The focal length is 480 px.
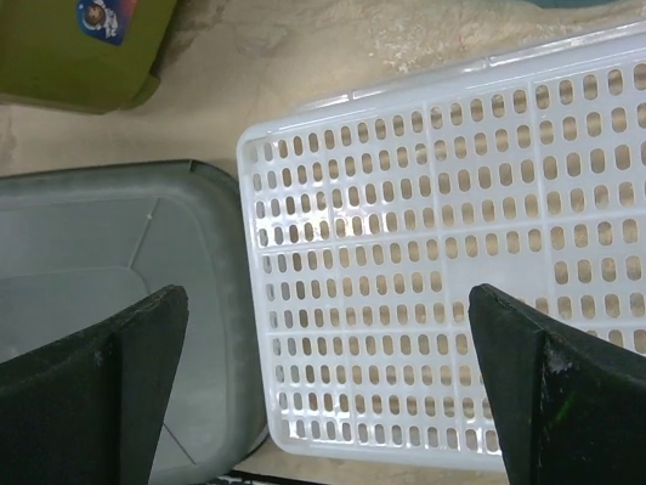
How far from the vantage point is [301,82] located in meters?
0.37

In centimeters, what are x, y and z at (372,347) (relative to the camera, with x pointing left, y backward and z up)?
(-2.6, -24.9, -5.5)

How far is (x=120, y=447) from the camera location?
10.3cm

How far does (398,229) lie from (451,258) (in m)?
0.03

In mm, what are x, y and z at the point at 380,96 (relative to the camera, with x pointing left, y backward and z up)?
(-29, -239, 73)

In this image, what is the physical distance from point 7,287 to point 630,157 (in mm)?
490

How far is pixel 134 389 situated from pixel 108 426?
12 mm

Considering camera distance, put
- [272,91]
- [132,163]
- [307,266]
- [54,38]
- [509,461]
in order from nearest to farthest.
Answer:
[509,461], [307,266], [54,38], [272,91], [132,163]

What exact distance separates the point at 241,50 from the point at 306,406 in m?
0.28

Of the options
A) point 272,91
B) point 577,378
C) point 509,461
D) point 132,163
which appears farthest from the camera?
point 132,163

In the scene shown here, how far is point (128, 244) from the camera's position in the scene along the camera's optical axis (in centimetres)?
37.3

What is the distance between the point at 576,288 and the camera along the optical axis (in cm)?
20.7

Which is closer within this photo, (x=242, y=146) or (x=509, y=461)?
(x=509, y=461)

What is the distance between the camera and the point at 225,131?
1.313 feet

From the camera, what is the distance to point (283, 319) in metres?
0.27

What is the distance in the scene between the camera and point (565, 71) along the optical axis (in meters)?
0.20

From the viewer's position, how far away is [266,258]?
10.71 inches

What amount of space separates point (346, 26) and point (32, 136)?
36.1 cm

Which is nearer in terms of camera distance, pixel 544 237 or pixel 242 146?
pixel 544 237

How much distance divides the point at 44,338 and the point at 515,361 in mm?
431

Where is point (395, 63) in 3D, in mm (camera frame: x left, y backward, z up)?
(-51, -337, 126)

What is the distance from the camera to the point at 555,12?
29.2 cm

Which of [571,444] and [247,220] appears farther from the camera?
[247,220]
